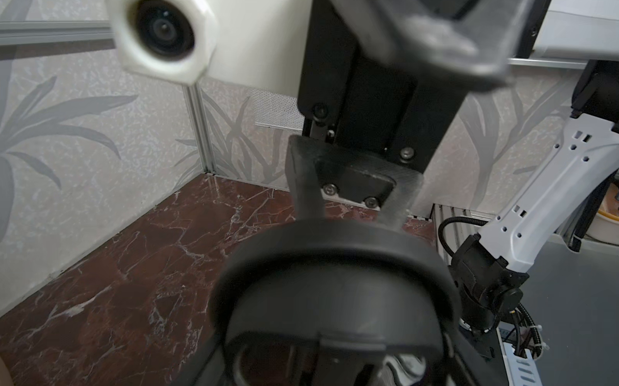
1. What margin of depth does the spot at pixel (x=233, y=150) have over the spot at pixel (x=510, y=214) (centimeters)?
53.4
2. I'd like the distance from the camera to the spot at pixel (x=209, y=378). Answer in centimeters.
6.8
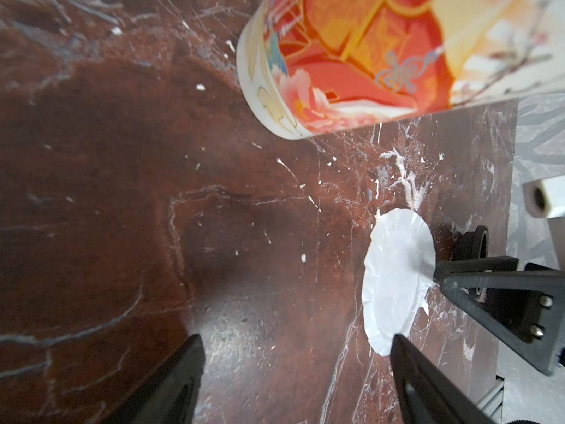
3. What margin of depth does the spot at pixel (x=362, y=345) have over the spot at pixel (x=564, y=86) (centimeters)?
13.1
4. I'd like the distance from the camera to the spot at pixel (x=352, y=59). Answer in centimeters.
6.7
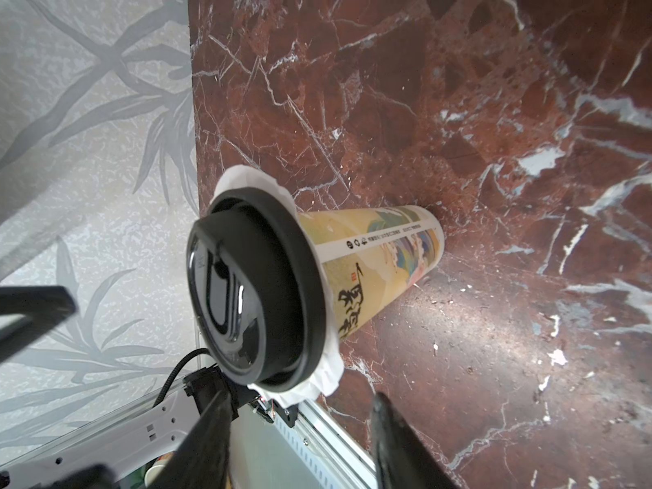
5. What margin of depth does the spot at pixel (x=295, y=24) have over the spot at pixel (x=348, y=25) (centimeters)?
4.2
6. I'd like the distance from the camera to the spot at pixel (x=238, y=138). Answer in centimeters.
42.2
